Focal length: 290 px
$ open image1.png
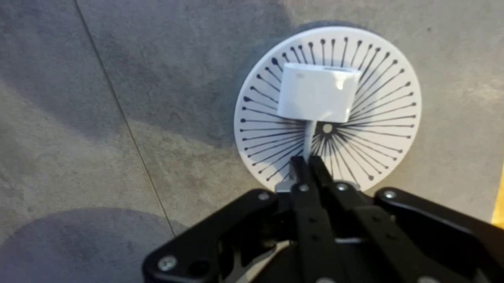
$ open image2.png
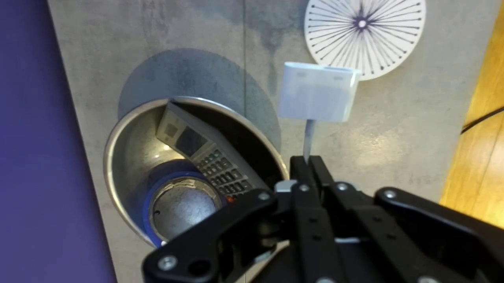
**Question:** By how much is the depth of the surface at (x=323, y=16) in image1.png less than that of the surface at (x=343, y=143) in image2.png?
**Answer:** 6.9 in

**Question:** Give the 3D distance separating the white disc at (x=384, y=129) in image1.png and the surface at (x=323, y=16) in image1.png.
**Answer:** ~2.7 in

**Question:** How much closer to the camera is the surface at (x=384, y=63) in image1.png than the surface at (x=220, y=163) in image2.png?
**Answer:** 5.2 in

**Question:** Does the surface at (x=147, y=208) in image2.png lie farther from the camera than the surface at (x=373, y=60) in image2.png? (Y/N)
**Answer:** Y

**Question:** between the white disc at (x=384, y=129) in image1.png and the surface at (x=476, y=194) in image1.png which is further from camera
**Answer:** the surface at (x=476, y=194) in image1.png

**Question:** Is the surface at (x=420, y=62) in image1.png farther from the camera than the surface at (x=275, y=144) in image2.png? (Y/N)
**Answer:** N

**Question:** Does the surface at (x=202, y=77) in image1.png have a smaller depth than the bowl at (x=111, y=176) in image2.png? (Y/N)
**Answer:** Y

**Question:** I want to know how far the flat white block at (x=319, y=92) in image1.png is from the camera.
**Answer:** ~5.7 in

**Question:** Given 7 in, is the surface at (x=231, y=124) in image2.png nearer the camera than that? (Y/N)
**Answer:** N

